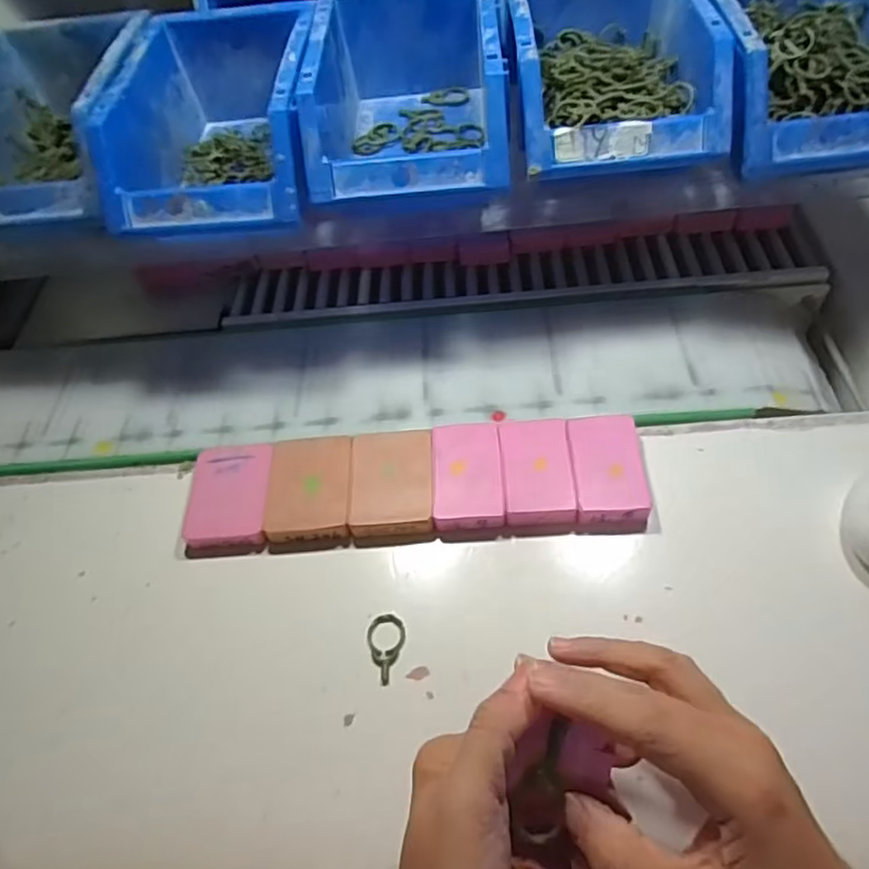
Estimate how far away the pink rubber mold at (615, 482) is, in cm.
40.6
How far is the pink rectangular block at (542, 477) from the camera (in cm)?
40.7
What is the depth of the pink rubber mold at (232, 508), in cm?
42.1
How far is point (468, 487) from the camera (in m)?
0.406
